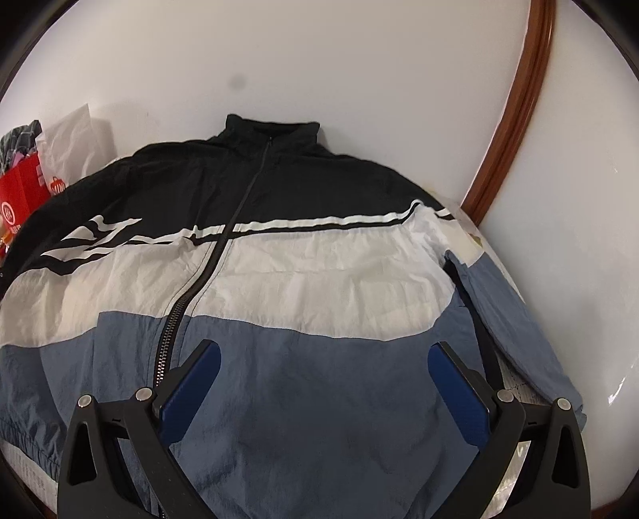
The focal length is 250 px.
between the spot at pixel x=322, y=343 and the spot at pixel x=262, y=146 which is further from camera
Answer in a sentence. The spot at pixel x=262, y=146 is more distant.
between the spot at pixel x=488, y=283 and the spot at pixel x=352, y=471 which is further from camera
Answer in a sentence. The spot at pixel x=488, y=283 is more distant.
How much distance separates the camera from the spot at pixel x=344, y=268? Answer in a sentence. That's 28.0 cm.
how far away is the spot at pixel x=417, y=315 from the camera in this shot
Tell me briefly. About 24.9 cm.
